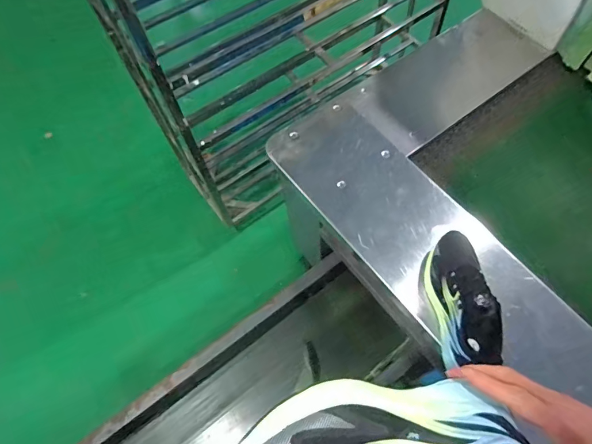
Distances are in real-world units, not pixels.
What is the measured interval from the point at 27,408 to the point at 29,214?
747 mm

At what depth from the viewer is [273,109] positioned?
148.3cm

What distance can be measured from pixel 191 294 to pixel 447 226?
4.258ft

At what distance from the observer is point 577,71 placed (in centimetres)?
96.4

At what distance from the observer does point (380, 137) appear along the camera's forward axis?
0.913 metres

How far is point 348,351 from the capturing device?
1.337m

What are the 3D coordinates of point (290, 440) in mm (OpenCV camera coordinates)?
(-3, 150, 282)

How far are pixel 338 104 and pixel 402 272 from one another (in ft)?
1.453

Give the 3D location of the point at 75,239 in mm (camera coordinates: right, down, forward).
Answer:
(-899, 71, 1756)

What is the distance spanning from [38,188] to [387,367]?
61.96 inches

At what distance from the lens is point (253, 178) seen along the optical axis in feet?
5.206

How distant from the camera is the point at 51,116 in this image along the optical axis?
1.868 metres

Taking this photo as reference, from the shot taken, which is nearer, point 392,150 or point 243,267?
point 392,150

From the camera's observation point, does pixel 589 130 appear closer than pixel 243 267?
Yes

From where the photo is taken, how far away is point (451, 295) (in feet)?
2.194

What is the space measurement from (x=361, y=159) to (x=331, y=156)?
0.067 m

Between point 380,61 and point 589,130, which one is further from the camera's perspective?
point 380,61

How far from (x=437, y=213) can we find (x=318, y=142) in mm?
306

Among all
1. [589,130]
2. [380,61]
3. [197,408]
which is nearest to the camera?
[589,130]

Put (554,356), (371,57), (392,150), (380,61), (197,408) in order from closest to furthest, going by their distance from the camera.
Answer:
(554,356), (392,150), (197,408), (380,61), (371,57)

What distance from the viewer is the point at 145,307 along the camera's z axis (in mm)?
1806

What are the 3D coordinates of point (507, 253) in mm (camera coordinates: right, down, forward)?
(416, 62, 758)

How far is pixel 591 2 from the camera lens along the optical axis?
0.823m
